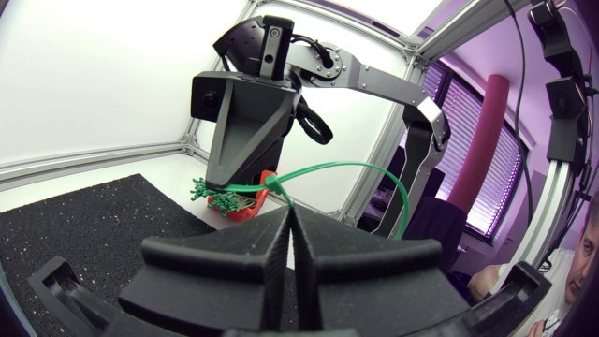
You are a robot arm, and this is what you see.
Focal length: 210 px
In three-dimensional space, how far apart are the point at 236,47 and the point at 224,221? 0.437 metres
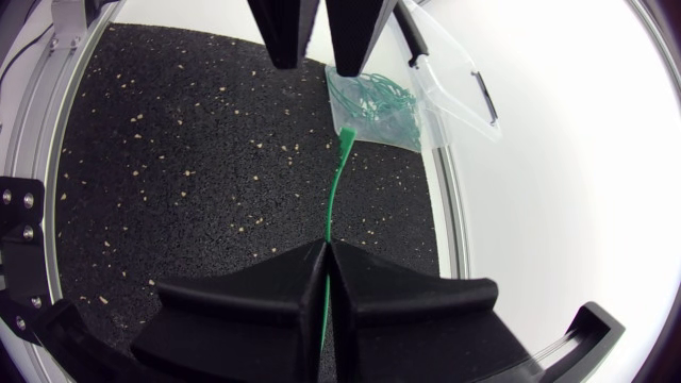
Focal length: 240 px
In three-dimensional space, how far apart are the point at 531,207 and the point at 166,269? 0.624 metres
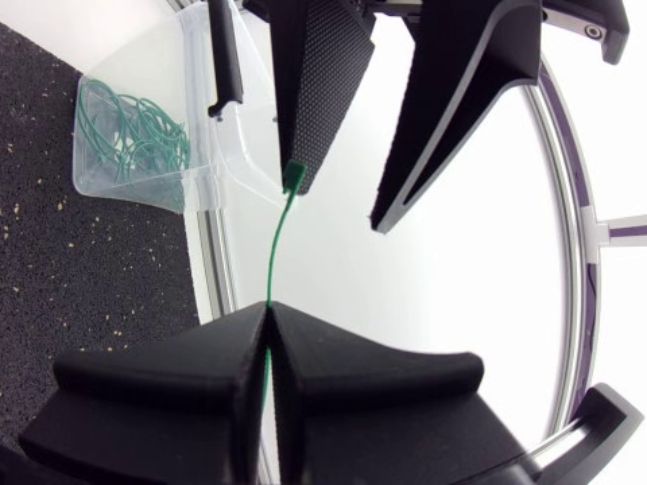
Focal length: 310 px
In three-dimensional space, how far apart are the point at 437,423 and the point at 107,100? 0.302 metres
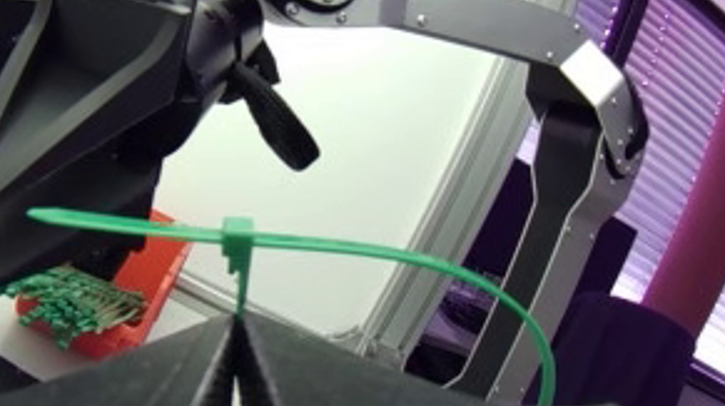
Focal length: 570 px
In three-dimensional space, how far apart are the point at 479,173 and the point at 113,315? 0.532 metres
